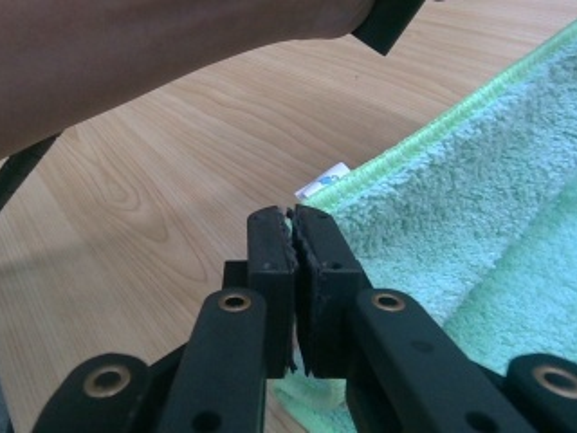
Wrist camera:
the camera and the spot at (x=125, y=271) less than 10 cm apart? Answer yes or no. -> No
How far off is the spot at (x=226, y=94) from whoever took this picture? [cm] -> 33.2 cm
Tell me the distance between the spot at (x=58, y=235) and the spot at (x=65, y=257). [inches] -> 0.8 in
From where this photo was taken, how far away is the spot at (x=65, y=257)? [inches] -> 8.4 in
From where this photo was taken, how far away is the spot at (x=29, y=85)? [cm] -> 12.1 cm
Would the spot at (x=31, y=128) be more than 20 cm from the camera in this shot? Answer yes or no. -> No
